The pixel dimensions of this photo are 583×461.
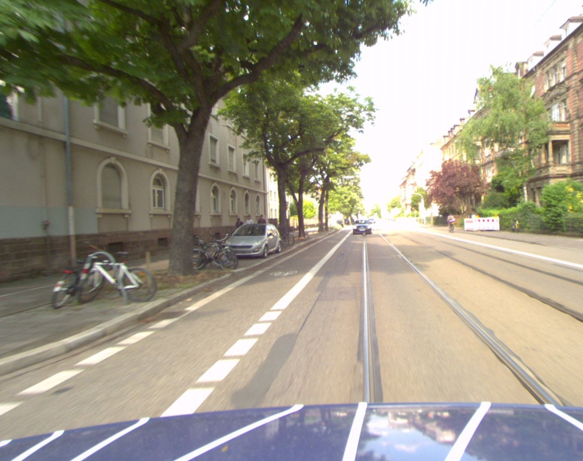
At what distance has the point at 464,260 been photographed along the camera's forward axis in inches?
455

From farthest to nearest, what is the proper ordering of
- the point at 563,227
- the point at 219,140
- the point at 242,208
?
the point at 242,208, the point at 219,140, the point at 563,227

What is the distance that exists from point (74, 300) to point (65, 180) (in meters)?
6.18

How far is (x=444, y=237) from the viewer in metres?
23.5

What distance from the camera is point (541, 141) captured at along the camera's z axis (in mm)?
24464

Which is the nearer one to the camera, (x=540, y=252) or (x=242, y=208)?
(x=540, y=252)

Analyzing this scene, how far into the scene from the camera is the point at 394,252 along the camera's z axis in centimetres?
1534

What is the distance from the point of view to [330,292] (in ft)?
27.4

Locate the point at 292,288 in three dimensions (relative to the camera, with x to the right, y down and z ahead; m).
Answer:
(0.13, 1.43, 9.11)

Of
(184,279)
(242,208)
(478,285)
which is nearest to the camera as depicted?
(478,285)

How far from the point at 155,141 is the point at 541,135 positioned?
26.1 m

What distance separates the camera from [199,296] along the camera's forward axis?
9.02 meters

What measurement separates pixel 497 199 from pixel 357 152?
51.6 feet

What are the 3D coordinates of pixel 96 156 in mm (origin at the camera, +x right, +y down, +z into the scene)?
(-6345, -2541, 13886)

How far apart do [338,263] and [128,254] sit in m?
7.98

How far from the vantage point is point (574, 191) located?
17862 millimetres

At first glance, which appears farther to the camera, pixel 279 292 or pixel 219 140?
pixel 219 140

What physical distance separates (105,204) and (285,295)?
29.7 ft

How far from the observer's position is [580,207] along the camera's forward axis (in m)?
16.9

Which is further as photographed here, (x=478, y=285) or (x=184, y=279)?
(x=184, y=279)

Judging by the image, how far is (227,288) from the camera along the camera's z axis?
10.0 metres

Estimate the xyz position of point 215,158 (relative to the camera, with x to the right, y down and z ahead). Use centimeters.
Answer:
(-437, -447, 2378)

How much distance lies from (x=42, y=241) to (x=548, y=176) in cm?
3119
